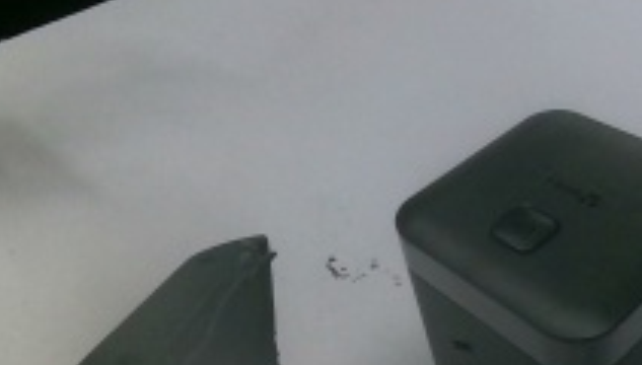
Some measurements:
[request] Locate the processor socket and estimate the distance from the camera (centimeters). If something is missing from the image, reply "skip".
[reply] skip
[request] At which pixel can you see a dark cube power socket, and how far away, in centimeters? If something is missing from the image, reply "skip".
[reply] column 570, row 281, 12 centimeters
